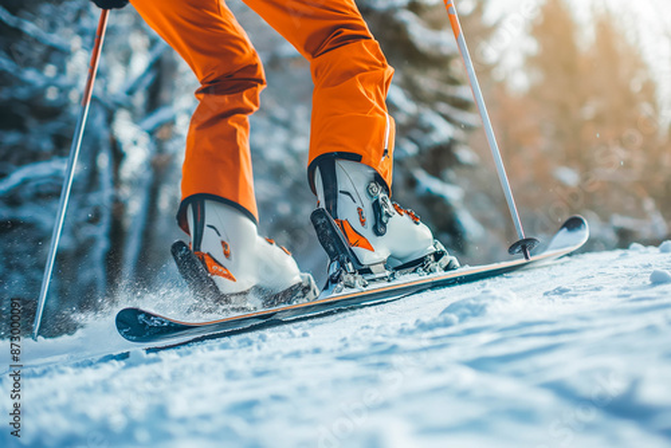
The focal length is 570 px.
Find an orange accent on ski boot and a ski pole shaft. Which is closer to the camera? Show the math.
Orange accent on ski boot: pixel (215, 266), depth ≈ 129.0 cm
Ski pole shaft: pixel (70, 171), depth ≈ 147.8 cm
Depths: 129.0 < 147.8
Closer to the camera: orange accent on ski boot
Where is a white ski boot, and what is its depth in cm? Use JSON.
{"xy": [373, 217], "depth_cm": 129.2}
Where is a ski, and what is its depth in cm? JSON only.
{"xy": [337, 297], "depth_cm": 117.4}
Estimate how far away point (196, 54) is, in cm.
137.7
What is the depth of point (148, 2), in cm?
138.3
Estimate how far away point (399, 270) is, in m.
1.365
